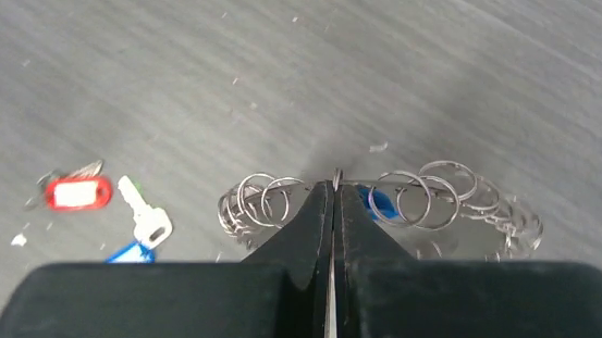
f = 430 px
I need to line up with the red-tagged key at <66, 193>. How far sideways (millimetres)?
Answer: 195 millimetres to the left
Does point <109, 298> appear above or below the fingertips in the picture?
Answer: below
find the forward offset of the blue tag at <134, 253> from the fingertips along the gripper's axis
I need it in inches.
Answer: approx. 1.9 inches
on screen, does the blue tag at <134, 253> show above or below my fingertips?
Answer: below
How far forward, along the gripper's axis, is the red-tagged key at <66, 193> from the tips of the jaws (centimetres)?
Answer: approx. 8.5 centimetres
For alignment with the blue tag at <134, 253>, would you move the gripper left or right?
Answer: left
